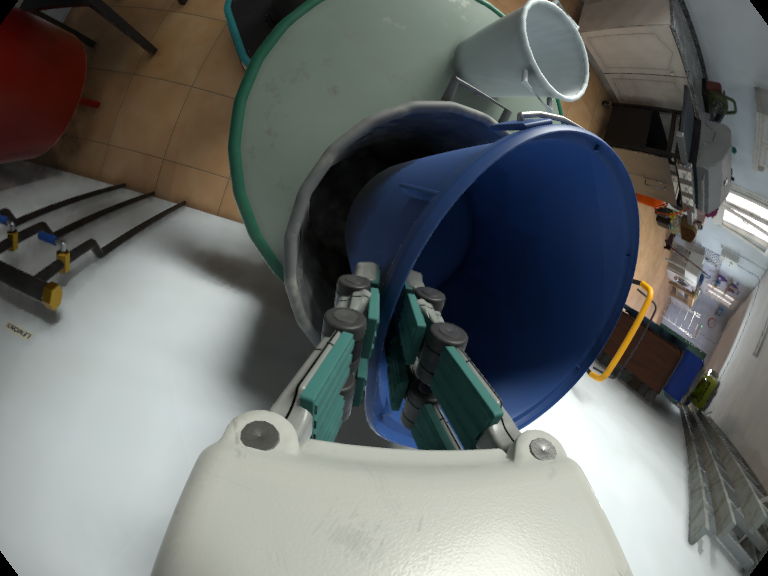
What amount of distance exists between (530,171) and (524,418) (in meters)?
0.26

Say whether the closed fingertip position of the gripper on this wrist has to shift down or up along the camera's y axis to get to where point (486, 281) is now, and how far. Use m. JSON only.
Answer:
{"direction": "up", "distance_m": 0.026}

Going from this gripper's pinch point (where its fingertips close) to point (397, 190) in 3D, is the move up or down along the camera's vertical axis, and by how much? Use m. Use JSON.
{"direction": "up", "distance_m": 0.090}

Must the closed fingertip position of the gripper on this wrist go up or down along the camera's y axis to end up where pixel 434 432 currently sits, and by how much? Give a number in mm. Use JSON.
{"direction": "down", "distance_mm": 35}

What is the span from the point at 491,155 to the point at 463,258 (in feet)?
1.14

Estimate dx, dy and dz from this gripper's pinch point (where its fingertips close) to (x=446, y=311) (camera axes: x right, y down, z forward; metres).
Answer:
(0.093, 0.018, 0.259)

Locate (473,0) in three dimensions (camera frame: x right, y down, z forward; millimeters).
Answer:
(227, -730, 415)

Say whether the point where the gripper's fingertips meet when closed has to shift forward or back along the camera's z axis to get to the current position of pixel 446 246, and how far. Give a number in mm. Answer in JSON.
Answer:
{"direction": "forward", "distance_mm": 281}

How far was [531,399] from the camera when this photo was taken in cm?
26.4

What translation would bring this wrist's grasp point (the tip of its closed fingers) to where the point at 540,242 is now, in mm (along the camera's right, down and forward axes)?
(198, -74, 165)

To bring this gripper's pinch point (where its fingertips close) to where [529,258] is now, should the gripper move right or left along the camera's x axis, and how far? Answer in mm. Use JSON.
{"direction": "right", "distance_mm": 194}

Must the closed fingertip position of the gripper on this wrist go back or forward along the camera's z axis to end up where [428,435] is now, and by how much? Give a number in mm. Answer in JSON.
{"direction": "back", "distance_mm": 56}

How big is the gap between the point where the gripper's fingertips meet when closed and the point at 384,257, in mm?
37

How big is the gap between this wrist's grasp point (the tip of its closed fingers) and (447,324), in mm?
52

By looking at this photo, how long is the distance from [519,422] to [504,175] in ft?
0.90

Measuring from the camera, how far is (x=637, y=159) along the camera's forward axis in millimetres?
1358

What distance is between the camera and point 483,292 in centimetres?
39.5

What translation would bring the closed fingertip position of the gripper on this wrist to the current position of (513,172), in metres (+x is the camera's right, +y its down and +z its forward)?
(0.141, -0.142, 0.117)

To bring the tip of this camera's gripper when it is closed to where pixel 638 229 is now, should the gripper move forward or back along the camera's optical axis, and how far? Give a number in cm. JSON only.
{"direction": "forward", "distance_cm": 3.1}

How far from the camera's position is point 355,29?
39.7 centimetres
